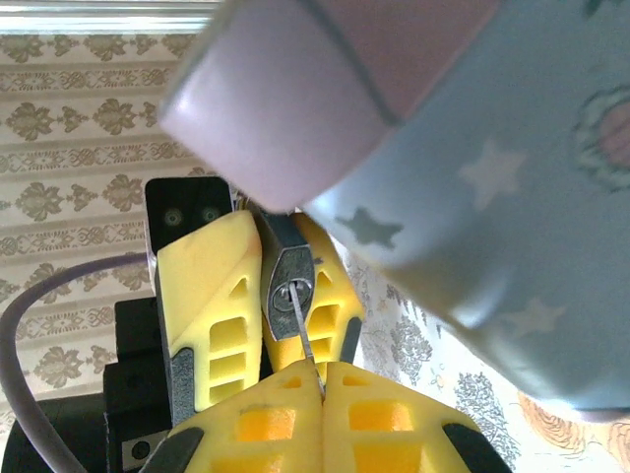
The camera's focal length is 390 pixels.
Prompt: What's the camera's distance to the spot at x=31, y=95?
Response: 0.665 m

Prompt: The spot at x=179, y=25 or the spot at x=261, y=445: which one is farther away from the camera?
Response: the spot at x=179, y=25

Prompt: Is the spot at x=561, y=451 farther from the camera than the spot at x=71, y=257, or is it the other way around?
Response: the spot at x=71, y=257

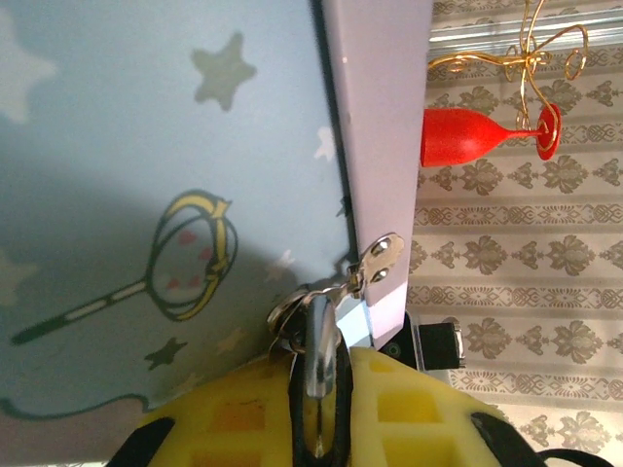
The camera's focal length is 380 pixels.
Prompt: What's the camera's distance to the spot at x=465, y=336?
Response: 0.641 m

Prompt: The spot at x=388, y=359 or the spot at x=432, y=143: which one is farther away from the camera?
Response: the spot at x=432, y=143

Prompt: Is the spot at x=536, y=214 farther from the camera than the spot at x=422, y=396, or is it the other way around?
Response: the spot at x=536, y=214

